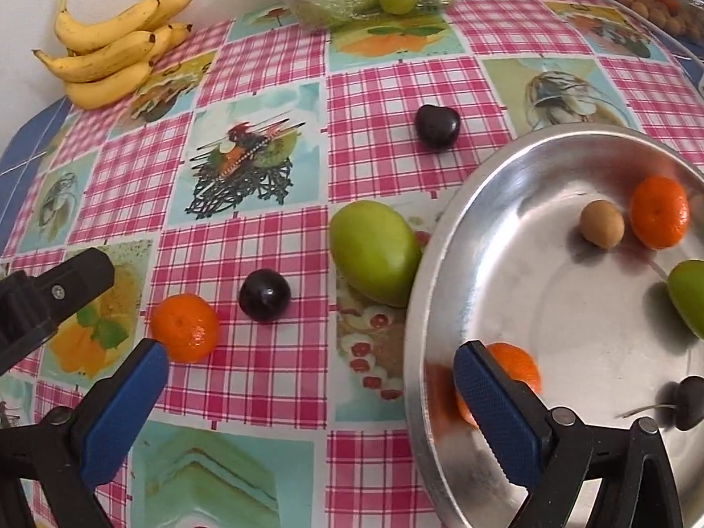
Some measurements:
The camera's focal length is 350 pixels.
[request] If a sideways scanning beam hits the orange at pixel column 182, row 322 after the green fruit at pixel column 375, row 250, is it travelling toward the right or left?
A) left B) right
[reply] A
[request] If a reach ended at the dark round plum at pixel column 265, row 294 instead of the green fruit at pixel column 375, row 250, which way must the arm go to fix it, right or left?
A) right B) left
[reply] A
